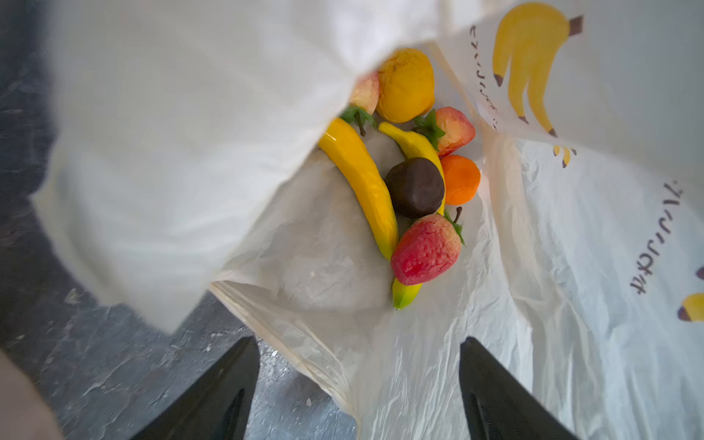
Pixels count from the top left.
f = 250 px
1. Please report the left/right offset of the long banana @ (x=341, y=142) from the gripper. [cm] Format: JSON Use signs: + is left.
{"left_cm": 1.0}
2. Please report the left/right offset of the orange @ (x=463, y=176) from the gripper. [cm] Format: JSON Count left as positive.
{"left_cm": -13.2}
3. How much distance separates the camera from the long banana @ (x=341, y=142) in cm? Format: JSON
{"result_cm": 21.2}
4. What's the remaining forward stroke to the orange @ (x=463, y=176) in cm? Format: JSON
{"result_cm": 21.8}
